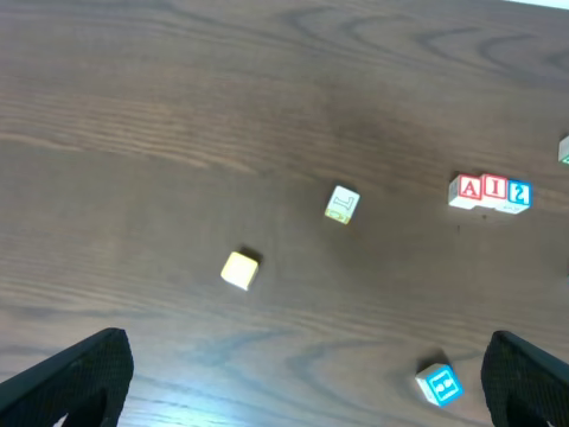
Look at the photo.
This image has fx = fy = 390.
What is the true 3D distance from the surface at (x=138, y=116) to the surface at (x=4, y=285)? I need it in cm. roughly 25 centimetres
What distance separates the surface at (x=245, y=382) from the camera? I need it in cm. 41 centimetres from the camera.
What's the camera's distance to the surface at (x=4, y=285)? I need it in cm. It's 44 centimetres away.
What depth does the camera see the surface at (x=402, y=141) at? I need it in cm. Depth: 50 centimetres.
